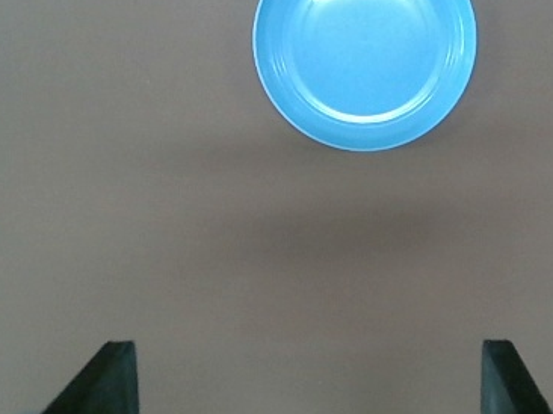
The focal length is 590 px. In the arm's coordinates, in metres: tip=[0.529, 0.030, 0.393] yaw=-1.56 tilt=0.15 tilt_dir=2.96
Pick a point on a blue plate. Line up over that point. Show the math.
Blue plate: at (364, 33)
Where the gripper would land: (348, 101)
Error right in the image ~ 0.016 m
Error up in the image ~ 0.061 m
Image right, in the arm's axes = (cos(yaw), sin(yaw)) = (cos(-1.56), sin(-1.56)) = (0.011, -1.000)
Image up, in the arm's axes = (-sin(yaw), cos(yaw)) = (1.000, 0.011)
Move = error right * image right + error up * image up = 0.016 * (0.011, -1.000) + 0.061 * (1.000, 0.011) = (0.061, -0.015) m
New position = tip + move = (0.529, 0.030) + (0.061, -0.015) = (0.590, 0.015) m
Length of the move = sqrt(0.061**2 + (-0.015)**2) = 0.063 m
Lined up before moving (within 0.02 m)? 0.063 >= 0.02, so no
